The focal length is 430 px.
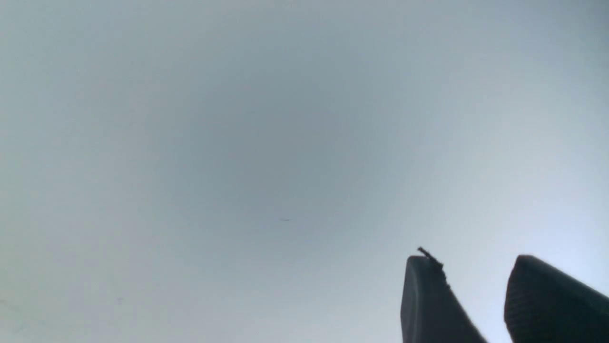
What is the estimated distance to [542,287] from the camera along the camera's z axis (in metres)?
0.101

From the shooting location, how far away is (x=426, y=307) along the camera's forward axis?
89 mm
